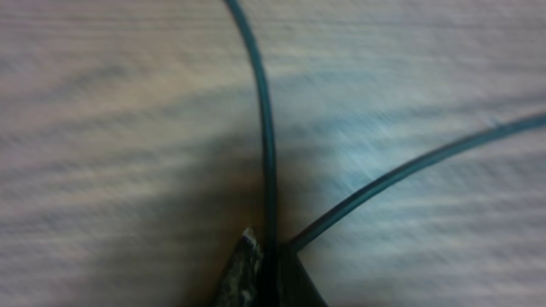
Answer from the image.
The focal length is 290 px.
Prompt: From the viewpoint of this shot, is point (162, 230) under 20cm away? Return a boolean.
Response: True

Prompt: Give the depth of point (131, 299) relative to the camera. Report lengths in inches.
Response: About 3.9in.

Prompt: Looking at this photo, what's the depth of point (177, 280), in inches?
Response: About 4.0in.

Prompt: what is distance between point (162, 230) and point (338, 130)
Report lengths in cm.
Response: About 7.1cm.

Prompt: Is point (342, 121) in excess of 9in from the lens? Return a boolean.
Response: False

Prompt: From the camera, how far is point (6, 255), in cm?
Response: About 10.3cm.

